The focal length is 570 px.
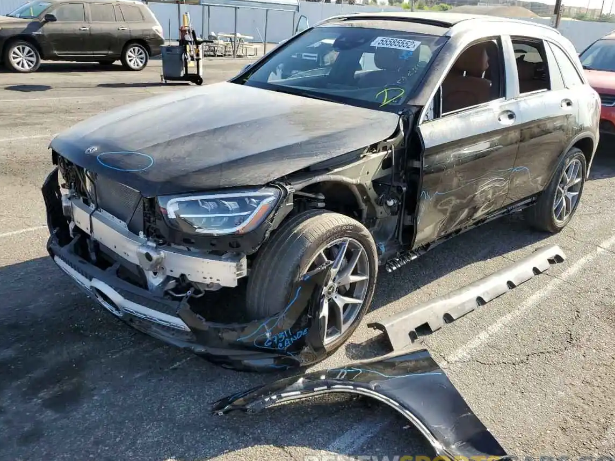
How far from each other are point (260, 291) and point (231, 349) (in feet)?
1.07

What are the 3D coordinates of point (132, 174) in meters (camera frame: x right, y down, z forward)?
(-0.87, -0.28, 2.88)

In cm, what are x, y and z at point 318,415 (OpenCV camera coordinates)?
(6, 96, 295)

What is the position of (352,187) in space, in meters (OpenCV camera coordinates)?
(0.26, -0.25, 3.36)

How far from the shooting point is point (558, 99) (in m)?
5.01

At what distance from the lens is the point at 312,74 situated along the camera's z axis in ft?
14.4

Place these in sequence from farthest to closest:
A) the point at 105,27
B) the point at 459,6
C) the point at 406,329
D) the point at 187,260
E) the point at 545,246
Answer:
the point at 459,6 > the point at 105,27 > the point at 545,246 > the point at 406,329 > the point at 187,260

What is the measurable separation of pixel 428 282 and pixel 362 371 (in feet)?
5.18

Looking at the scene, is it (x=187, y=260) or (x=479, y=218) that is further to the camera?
(x=479, y=218)

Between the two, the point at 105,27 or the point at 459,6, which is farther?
the point at 459,6

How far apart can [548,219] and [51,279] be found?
437cm

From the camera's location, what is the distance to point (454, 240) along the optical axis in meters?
5.39

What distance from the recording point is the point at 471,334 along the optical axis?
382 centimetres

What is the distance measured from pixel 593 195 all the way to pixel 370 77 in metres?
4.45

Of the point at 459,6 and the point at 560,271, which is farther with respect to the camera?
the point at 459,6

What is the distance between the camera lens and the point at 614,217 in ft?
21.0

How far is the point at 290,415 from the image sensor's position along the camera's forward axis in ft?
9.66

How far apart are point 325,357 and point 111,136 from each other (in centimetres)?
174

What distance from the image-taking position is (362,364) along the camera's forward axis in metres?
3.20

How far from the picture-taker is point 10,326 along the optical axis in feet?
11.7

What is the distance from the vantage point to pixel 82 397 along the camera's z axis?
298 cm

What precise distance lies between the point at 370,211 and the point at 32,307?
7.55 feet

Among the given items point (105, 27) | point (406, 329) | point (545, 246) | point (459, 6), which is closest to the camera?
point (406, 329)
